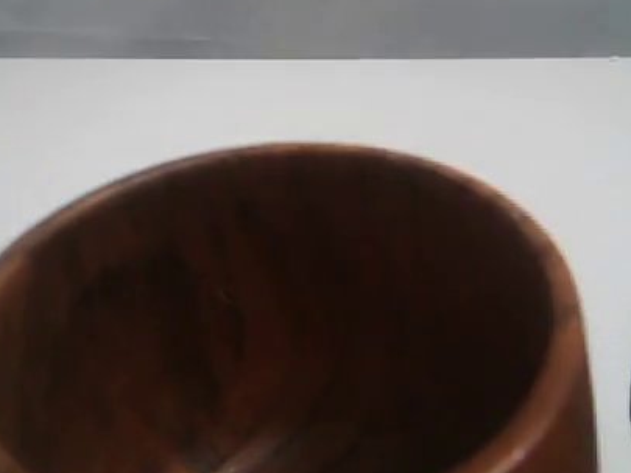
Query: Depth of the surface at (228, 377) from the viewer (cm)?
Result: The camera's distance to the surface at (228, 377) comes out to 12.1 centimeters.
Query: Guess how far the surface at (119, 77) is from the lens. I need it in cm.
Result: The surface at (119, 77) appears at a camera distance of 35.8 centimeters.
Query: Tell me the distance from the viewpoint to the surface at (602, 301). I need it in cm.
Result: The surface at (602, 301) lies at roughly 20.2 centimeters from the camera.
